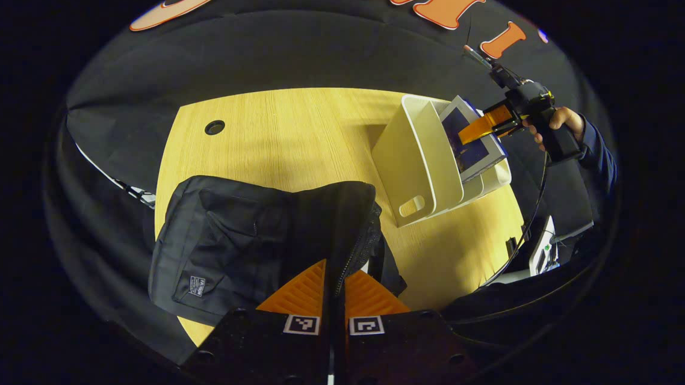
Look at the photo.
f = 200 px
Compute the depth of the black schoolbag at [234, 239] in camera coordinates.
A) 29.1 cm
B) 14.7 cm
A
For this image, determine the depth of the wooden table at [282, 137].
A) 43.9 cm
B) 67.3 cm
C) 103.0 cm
A
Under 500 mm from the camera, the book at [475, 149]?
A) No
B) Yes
B
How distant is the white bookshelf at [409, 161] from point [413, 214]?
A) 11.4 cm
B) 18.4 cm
A
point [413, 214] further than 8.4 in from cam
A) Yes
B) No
A
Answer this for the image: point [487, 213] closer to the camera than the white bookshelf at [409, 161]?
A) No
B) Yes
A
